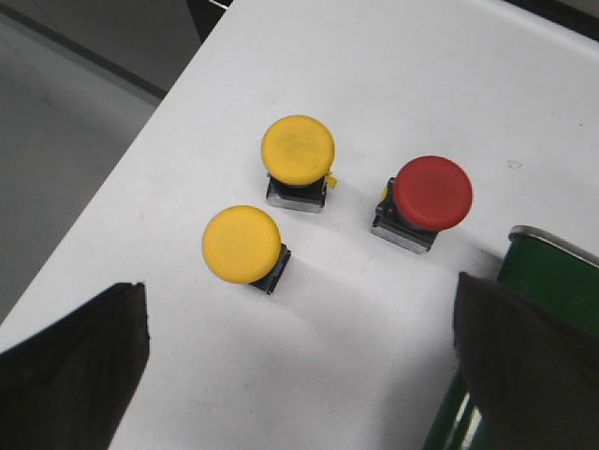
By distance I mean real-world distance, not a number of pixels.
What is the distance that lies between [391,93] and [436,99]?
3.1 centimetres

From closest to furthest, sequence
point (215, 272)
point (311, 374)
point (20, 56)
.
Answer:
point (215, 272) < point (311, 374) < point (20, 56)

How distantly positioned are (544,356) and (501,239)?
23.1cm

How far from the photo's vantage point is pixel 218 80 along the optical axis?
0.326 meters

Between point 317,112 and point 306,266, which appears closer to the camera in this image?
point 306,266

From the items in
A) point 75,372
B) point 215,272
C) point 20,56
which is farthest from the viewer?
point 20,56

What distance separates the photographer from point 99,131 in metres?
1.144

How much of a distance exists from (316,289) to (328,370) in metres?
0.048

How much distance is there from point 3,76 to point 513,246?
134.2 cm

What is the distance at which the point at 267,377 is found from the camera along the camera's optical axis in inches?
10.73

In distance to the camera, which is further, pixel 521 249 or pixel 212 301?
pixel 212 301

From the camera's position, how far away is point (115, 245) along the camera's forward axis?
29.5cm

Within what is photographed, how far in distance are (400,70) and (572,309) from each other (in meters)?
0.191

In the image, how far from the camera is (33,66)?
1.193 meters

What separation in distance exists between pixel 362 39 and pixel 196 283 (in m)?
0.207

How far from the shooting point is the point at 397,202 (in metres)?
0.227

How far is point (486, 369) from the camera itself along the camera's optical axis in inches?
3.77

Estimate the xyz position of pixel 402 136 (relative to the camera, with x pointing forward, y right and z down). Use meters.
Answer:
(0.313, 0.070, -0.046)

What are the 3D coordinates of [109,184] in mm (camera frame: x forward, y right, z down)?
(306, -127, -13)

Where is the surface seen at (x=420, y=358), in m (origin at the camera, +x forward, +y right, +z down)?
(0.273, 0.071, 0.091)

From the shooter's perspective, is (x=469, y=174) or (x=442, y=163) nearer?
(x=442, y=163)

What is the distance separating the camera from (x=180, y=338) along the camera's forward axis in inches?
10.98

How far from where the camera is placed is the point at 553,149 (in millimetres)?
308
